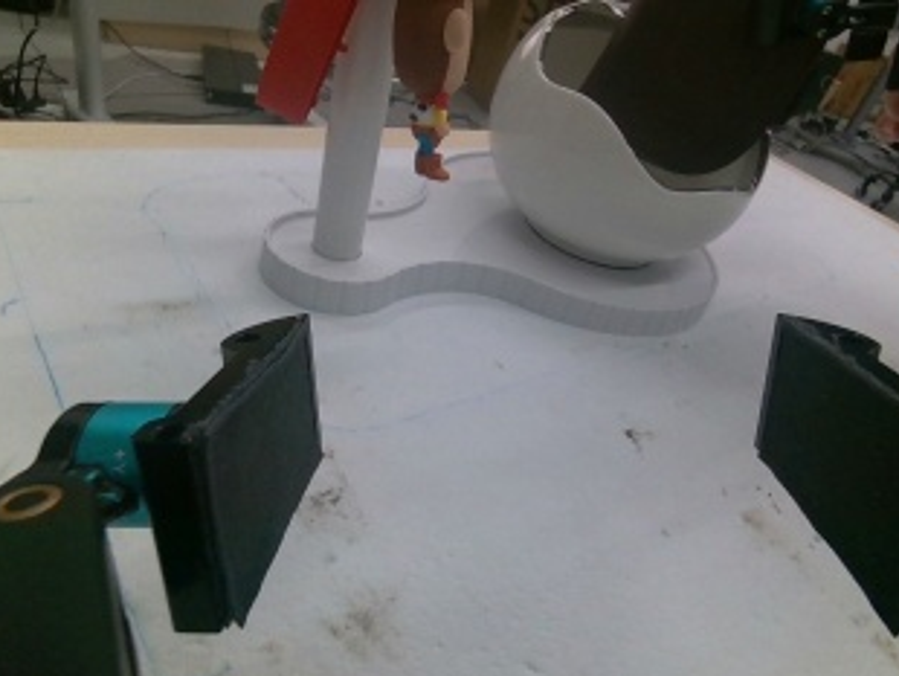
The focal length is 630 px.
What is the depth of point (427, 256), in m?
0.277
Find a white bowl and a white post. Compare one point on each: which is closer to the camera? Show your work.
White bowl: at (622, 210), depth ≈ 27.5 cm
White post: at (366, 65), depth ≈ 21.5 cm
Compare the depths: 21.5 < 27.5
Closer: white post
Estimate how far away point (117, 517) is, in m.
0.072
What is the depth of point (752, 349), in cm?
32.3
